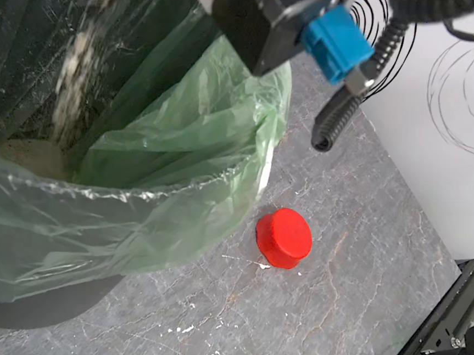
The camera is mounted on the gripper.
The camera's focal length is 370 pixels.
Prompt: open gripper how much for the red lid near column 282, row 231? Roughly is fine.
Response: 7 cm

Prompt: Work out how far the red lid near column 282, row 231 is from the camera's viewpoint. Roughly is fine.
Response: 46 cm

